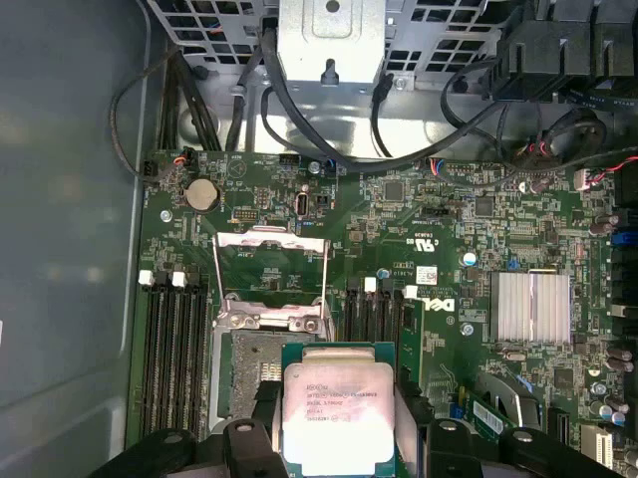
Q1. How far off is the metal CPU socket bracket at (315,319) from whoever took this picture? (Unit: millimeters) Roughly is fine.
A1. About 244 millimeters.

